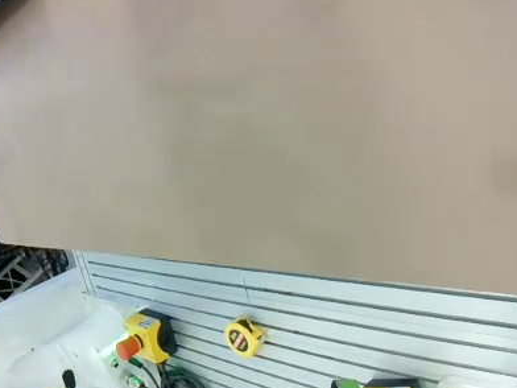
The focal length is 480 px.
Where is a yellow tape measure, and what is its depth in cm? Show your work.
Position in the image: (244, 338)
Edges: (226, 326), (258, 347)
Size in pixels = √((258 - 226)² + (347 - 326)²) = 38 px
True size ≈ 6.0 cm
Depth = focal length · true size / size in pixels = 480 · 6.0 / 38 = 75.8 cm
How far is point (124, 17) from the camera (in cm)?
44.4
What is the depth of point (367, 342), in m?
0.57
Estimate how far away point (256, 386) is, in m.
0.77
